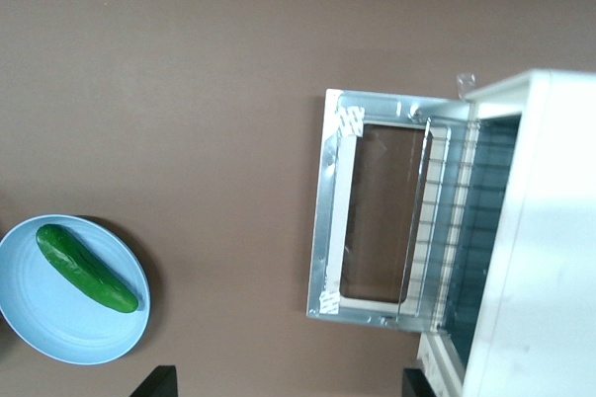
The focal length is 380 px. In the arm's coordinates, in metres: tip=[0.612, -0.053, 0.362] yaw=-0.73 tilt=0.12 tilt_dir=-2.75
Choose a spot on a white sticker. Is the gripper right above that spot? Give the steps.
White sticker: at (350, 116)
Going straight down, the gripper lands at: (327, 217)
Error right in the image ≈ 0.027 m
Error up in the image ≈ 0.121 m
Image right, in the arm's axes = (cos(yaw), sin(yaw)) = (cos(-0.73), sin(-0.73)) = (0.745, -0.667)
Image up, in the arm's axes = (-sin(yaw), cos(yaw)) = (0.667, 0.745)
Move = error right × image right + error up × image up = 0.027 × (0.745, -0.667) + 0.121 × (0.667, 0.745) = (0.101, 0.072) m
New position = tip + move = (0.612, -0.053) + (0.101, 0.072) = (0.713, 0.019) m
Length of the move = √(0.101² + 0.072²) = 0.124 m
Lined up (within 0.02 m)? 0.124 ≥ 0.02, so no
